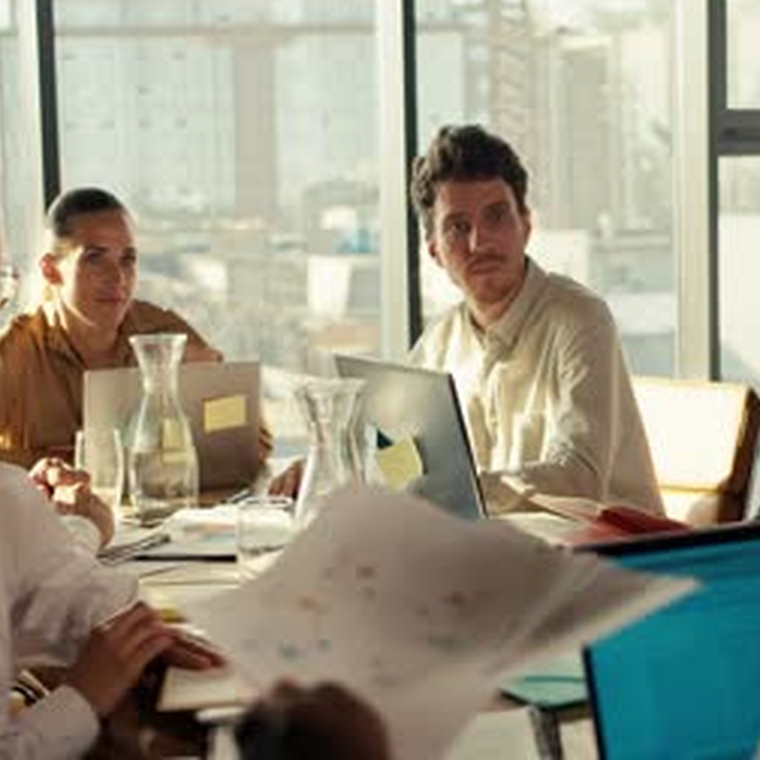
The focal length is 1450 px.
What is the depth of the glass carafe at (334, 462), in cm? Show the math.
Edges: (308, 379), (307, 523)
Physical size ≈ 21.0 cm
Size in pixels = √((308 − 307)² + (523 − 379)²) = 144 px
Depth = focal length × physical size ÷ size in pixels = 1450 × 21.0 ÷ 144 = 211.5 cm
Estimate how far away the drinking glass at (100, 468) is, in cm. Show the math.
Edges: (115, 427), (115, 510)
Physical size ≈ 15.2 cm
Size in pixels = 510 − 427 = 83 px
Depth = focal length × physical size ÷ size in pixels = 1450 × 15.2 ÷ 83 = 265.5 cm
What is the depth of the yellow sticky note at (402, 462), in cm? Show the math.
Edges: (393, 442), (410, 487)
Physical size ≈ 7.7 cm
Size in pixels = √((410 − 393)² + (487 − 442)²) = 48 px
Depth = focal length × physical size ÷ size in pixels = 1450 × 7.7 ÷ 48 = 232.6 cm
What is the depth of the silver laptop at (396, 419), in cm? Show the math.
Edges: (378, 360), (475, 518)
Physical size ≈ 29.2 cm
Size in pixels = √((475 − 378)² + (518 − 360)²) = 185 px
Depth = focal length × physical size ÷ size in pixels = 1450 × 29.2 ÷ 185 = 228.9 cm
